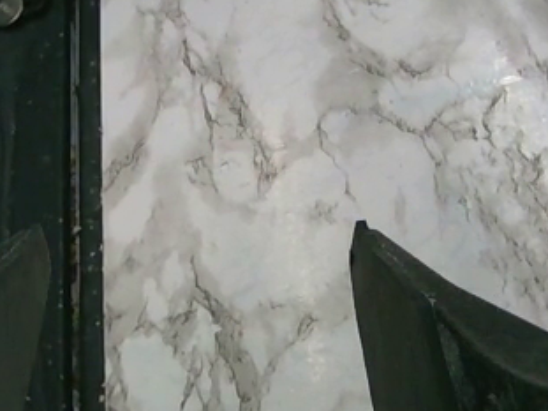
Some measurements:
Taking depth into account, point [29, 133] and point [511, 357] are 447 millimeters apart.
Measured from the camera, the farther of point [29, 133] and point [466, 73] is point [29, 133].
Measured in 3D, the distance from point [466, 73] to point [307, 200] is 110 millimeters.
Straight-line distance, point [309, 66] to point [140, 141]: 119 millimeters.
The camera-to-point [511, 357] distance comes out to 84 millimeters.
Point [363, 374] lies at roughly 349 millimeters from the camera.
